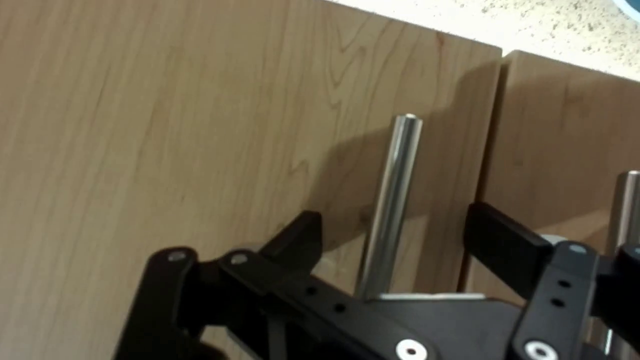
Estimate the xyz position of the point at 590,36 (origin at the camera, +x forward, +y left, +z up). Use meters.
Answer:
(0.503, -0.368, 0.198)

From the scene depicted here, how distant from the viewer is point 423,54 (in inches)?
6.43

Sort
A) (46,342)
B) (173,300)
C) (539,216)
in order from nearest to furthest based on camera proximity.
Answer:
1. (173,300)
2. (46,342)
3. (539,216)

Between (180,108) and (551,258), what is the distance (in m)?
0.144

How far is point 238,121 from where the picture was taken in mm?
154

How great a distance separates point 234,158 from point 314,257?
0.053 meters

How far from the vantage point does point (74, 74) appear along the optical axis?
0.149 meters

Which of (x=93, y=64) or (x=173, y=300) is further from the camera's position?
(x=93, y=64)

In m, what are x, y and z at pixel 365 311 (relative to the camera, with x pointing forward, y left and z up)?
(0.083, -0.010, -0.029)

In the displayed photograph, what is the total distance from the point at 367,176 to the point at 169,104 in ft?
0.288

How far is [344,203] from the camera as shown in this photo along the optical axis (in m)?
0.156

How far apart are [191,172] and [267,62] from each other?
56 mm

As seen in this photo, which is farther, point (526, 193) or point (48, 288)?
point (526, 193)

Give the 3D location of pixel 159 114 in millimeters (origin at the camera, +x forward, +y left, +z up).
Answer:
(151, 67, 28)

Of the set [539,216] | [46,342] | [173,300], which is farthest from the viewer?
[539,216]

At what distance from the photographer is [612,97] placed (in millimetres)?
169

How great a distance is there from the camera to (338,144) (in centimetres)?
15.7

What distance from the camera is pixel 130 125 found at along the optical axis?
0.150m

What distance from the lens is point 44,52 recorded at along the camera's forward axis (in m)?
0.148

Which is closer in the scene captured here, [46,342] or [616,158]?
[46,342]

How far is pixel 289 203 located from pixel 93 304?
86 mm

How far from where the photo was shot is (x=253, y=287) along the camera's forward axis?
0.099m

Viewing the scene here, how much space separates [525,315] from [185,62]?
148 mm
